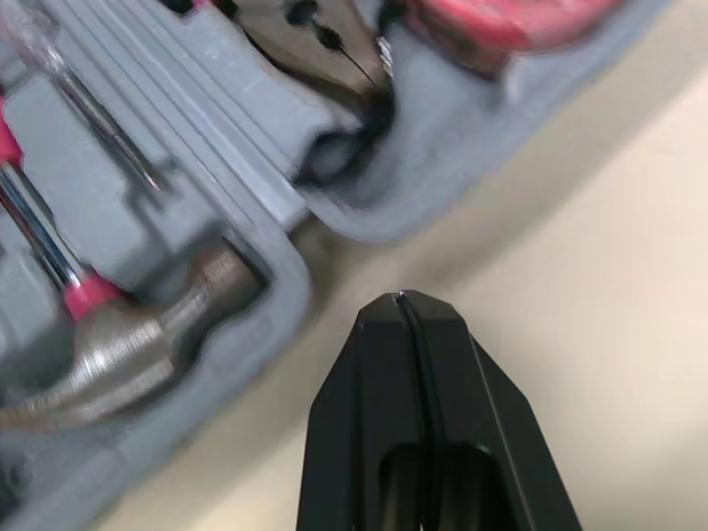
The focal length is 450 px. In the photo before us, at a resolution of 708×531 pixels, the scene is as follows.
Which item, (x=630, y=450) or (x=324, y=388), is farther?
(x=630, y=450)

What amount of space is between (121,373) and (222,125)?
2.56 inches

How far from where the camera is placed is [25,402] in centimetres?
10.8

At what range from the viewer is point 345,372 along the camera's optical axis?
7.1 centimetres

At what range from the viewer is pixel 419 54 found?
0.117 meters

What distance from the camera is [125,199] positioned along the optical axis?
11.5 centimetres

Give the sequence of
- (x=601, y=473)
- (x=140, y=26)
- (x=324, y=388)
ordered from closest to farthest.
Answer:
(x=324, y=388) → (x=601, y=473) → (x=140, y=26)

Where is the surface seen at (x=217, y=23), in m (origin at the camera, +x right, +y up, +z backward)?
(-0.037, 0.066, -0.120)

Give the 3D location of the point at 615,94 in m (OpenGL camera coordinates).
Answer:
(0.069, 0.045, -0.116)

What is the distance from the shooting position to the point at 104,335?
0.353 ft

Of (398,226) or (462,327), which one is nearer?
(462,327)

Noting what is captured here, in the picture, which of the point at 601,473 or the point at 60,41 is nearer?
the point at 601,473

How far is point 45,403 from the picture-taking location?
0.107m

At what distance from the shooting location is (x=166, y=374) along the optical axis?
0.104m

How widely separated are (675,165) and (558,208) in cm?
3.1

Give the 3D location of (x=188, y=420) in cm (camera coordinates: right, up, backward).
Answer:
(-3.7, -3.5, -10.0)

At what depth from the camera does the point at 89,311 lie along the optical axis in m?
0.110

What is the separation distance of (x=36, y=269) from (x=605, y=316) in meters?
0.143

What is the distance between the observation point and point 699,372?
0.101 meters

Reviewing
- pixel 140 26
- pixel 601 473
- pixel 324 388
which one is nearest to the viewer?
pixel 324 388

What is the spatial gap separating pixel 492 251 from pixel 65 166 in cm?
11.4

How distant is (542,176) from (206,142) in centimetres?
8.6

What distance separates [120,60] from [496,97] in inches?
3.97
